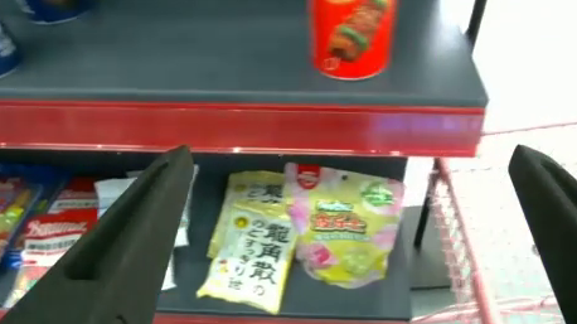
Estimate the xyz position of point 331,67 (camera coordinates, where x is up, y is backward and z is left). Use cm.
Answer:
(7.6, -33.5, -3.5)

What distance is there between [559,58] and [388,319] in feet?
7.02

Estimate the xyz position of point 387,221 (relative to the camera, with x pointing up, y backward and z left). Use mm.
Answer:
(-81, -556, -135)

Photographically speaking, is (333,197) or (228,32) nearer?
(228,32)

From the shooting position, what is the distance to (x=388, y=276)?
0.66 meters

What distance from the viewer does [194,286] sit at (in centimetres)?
67.2

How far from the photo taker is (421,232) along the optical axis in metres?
1.24

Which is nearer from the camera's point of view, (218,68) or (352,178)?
(218,68)

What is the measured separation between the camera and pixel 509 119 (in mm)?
1814

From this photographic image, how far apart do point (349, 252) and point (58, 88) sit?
1.391 feet

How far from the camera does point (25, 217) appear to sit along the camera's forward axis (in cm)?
76.7

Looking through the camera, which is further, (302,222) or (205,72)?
(302,222)

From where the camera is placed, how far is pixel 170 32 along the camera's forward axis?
41.5cm

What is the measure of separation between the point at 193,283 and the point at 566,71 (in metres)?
2.21

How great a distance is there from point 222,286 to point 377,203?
278mm

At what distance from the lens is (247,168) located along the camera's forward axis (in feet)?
2.68

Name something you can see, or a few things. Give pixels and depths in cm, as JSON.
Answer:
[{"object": "red can", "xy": [354, 10], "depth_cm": 29.6}]

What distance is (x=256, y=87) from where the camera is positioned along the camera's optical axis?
33.4 centimetres
